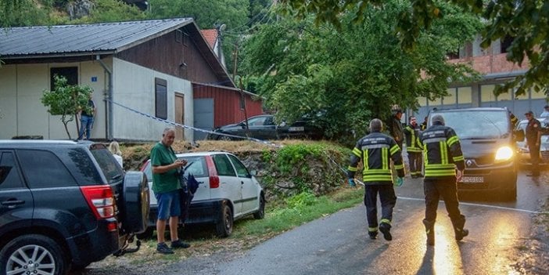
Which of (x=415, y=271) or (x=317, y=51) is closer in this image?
(x=415, y=271)

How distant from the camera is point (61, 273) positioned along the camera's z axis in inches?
254

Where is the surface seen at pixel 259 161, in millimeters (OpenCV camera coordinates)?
(-405, 643, 15672)

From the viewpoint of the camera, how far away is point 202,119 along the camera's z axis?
2652cm

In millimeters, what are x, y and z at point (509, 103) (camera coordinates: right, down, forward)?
(14534, -2128, 36531)

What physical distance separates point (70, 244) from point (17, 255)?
1.83 feet

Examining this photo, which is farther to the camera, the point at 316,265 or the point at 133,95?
the point at 133,95

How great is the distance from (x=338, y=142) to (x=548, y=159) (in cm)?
673

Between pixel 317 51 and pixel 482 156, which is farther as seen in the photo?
pixel 317 51

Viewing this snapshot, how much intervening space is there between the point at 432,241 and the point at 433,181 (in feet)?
2.82

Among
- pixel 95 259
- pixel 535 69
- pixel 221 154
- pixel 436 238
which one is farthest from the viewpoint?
pixel 221 154

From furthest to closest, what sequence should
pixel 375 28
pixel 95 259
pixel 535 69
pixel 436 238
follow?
pixel 375 28 → pixel 436 238 → pixel 95 259 → pixel 535 69

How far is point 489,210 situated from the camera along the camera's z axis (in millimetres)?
11016

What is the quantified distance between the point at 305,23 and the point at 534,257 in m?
14.4

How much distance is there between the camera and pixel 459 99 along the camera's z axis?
129ft

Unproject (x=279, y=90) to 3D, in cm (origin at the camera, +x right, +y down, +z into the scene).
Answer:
(16, -144, 1814)

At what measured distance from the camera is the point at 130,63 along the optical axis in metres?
20.6

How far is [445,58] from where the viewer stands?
2062 cm

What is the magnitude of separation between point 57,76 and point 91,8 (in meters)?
25.3

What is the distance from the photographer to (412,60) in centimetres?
1891

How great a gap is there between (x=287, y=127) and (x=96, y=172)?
12.7m

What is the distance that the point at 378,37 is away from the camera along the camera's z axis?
1834 cm

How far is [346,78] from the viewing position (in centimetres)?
1850
